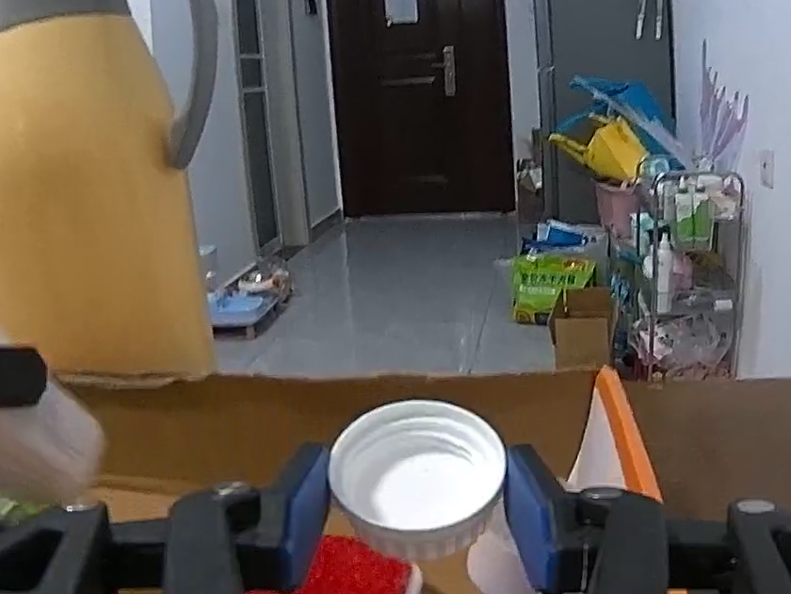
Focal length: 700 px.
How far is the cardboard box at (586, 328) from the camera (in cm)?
202.2
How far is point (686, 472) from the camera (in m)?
0.33
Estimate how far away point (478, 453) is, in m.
0.15
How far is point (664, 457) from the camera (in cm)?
34.1
